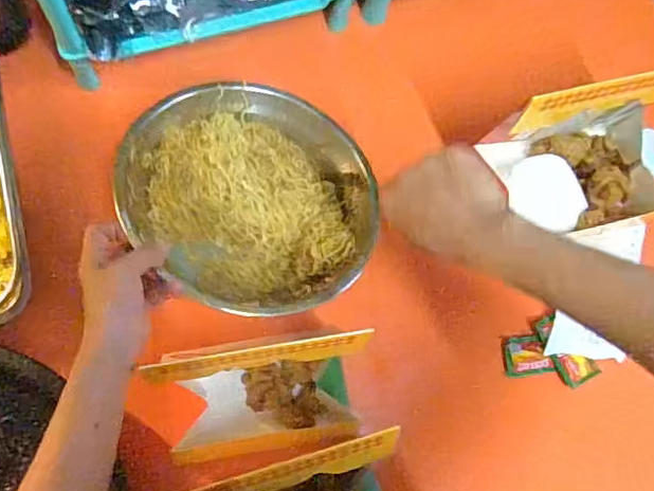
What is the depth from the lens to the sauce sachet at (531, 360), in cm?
59.1
